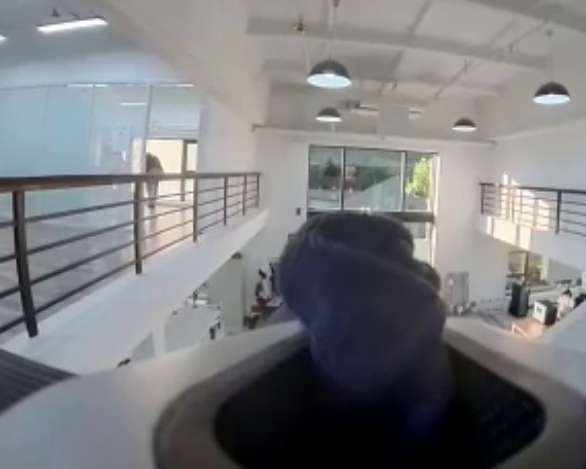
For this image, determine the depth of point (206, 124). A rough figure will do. 350 cm
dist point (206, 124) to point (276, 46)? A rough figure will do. 169 cm
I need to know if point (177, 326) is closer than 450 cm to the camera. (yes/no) Yes
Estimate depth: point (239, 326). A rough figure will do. 608 cm
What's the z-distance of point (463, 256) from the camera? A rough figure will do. 591 cm
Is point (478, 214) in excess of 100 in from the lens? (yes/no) Yes
